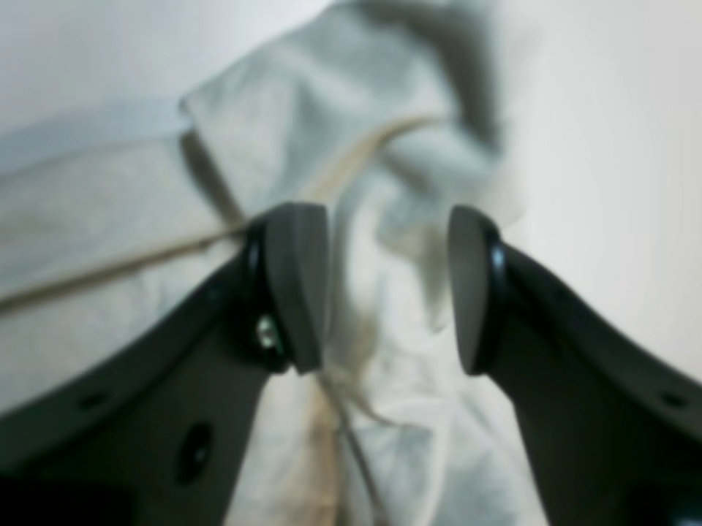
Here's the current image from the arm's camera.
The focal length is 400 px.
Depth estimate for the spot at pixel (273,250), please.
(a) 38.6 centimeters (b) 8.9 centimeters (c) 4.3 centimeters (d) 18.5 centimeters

(b) 8.9 centimeters

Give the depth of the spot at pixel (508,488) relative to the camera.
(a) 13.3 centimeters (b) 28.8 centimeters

(b) 28.8 centimeters

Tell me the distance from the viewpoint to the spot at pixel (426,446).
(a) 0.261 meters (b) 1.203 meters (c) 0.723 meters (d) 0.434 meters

(a) 0.261 meters

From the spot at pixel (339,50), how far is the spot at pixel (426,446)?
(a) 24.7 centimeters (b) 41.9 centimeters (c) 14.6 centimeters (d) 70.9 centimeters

(a) 24.7 centimeters

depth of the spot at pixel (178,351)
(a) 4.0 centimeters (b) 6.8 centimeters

(b) 6.8 centimeters

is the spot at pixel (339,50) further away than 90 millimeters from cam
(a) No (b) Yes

(b) Yes

